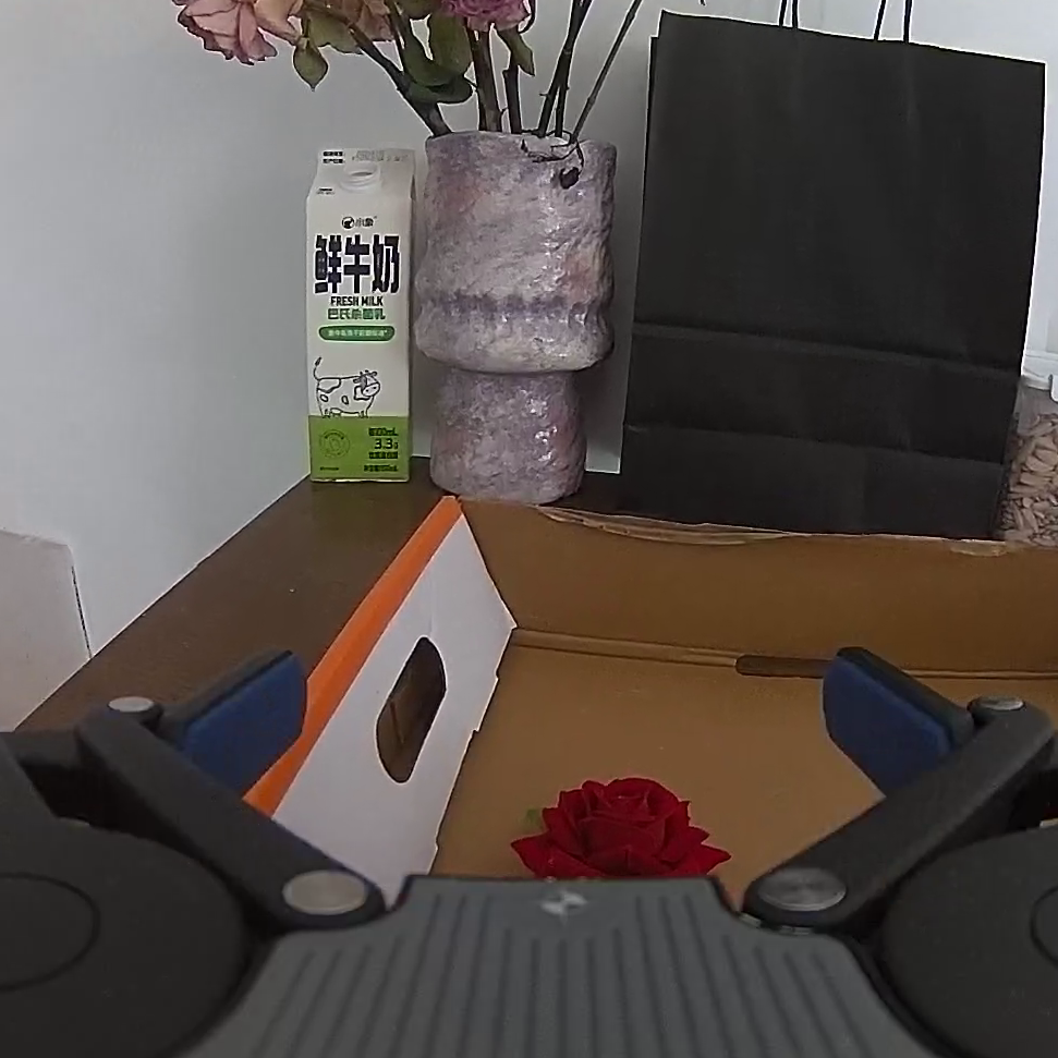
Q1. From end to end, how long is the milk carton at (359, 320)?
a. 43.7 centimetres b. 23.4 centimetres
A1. b. 23.4 centimetres

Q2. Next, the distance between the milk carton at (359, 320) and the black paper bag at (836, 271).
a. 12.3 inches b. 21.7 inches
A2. a. 12.3 inches

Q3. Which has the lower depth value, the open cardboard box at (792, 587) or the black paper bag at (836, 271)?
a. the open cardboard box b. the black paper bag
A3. a. the open cardboard box

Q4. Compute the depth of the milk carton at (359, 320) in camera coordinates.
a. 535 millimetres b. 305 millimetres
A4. a. 535 millimetres

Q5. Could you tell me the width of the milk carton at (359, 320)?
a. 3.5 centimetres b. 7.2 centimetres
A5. b. 7.2 centimetres

